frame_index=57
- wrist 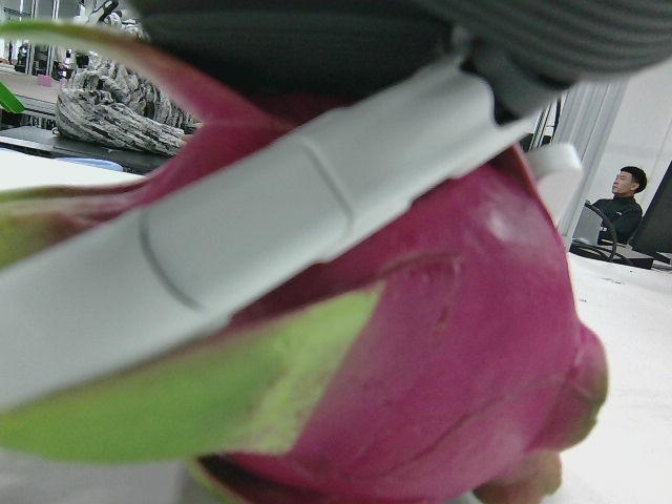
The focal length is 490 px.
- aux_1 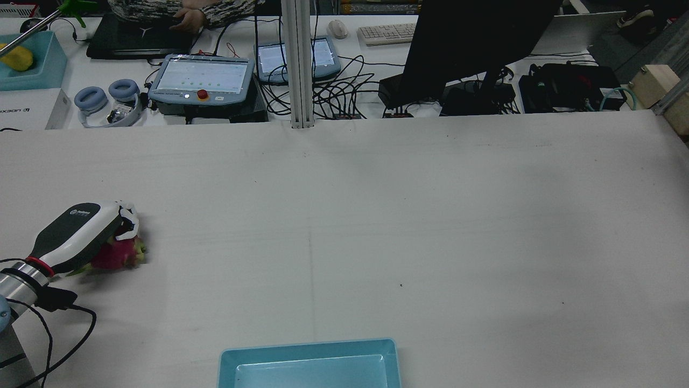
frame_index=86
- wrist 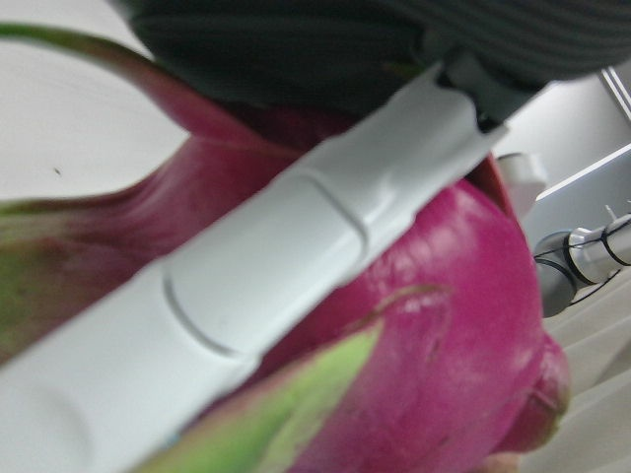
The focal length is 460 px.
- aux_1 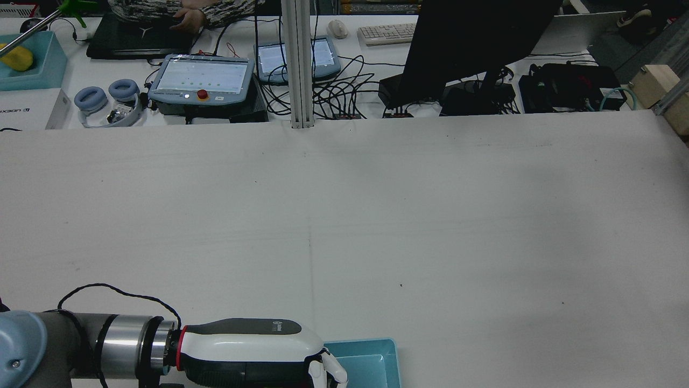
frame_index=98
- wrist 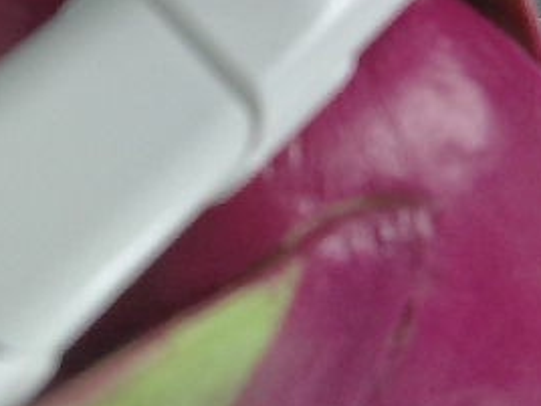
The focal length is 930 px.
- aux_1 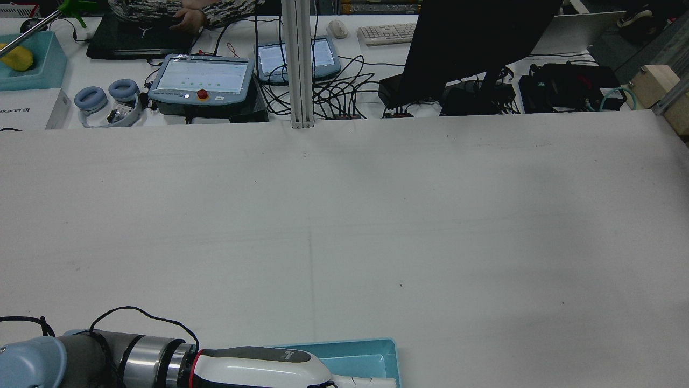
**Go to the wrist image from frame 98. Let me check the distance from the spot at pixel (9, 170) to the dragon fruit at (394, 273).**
Around 3.7 centimetres.

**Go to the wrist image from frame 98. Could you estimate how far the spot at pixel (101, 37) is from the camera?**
Looks like 6.3 centimetres.

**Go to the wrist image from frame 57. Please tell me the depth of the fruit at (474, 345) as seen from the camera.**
Looks like 8.7 centimetres.

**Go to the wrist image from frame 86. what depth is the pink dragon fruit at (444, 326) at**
Looks like 8.9 centimetres.

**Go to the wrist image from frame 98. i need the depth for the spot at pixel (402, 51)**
Looks like 8.6 centimetres.

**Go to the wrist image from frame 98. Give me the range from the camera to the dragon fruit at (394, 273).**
8.3 centimetres.

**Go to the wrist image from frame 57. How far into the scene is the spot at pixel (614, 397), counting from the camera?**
The depth is 23.4 centimetres.

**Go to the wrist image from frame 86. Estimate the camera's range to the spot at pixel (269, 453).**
Somewhere near 7.5 centimetres.

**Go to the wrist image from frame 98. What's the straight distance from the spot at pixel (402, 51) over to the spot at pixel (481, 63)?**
I'd say 1.0 centimetres.

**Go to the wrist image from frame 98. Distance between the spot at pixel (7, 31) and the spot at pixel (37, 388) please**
3.4 centimetres or so.

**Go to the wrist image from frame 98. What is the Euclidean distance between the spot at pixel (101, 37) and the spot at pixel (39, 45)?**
About 0.6 centimetres, straight-line.

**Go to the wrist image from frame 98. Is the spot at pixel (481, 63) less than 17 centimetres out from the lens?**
Yep

